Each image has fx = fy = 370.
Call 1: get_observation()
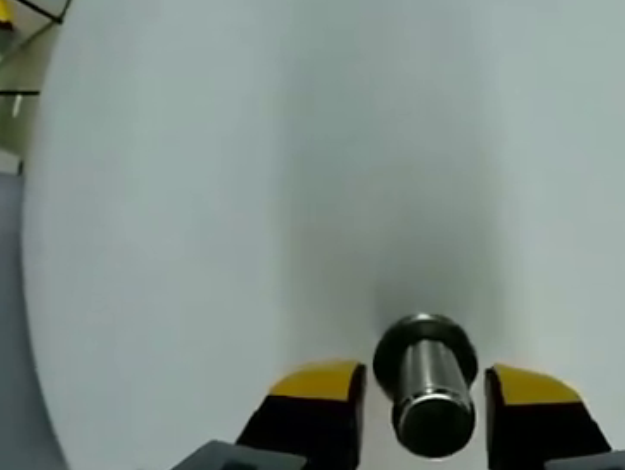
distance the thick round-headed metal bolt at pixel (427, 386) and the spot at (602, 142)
13.0 cm.
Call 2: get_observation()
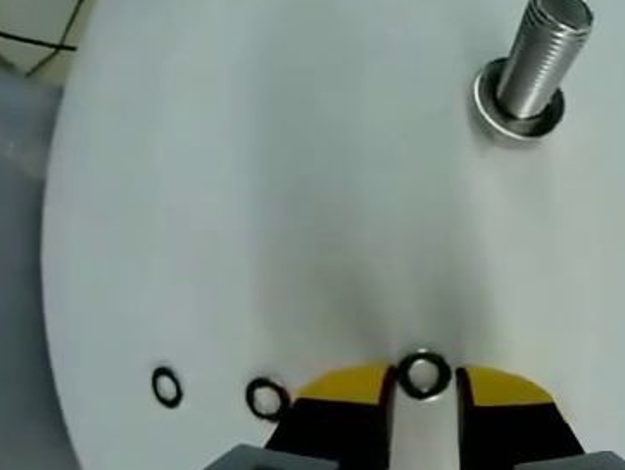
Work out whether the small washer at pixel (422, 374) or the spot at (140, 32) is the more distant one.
The spot at (140, 32).
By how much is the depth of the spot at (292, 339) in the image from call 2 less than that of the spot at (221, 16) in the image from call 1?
4.0 cm.
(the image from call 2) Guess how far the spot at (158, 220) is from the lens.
16.1 cm.
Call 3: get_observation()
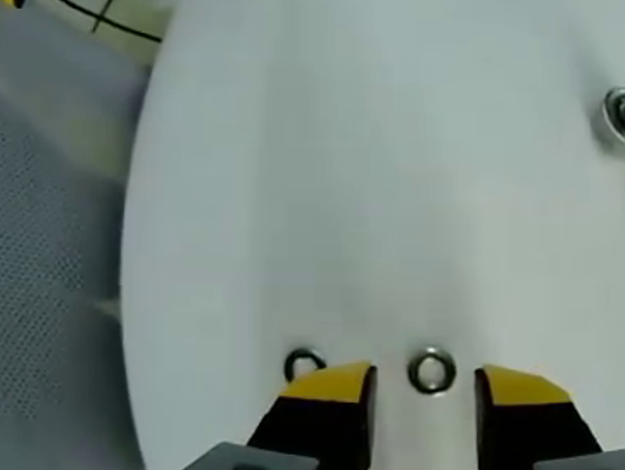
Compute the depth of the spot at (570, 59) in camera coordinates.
14.7 cm.
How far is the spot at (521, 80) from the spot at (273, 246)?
14.7 cm.
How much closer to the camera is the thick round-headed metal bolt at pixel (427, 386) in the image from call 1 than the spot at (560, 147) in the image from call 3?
5.7 cm.
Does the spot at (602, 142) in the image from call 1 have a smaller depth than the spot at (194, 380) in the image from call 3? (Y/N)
Y.
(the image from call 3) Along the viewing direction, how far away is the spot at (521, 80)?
15.1 cm.
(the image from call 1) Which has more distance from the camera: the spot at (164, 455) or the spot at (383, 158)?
The spot at (164, 455).
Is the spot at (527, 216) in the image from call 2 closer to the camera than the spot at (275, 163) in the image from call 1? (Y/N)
Y.
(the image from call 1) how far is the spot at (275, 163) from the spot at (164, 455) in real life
17.0 cm.
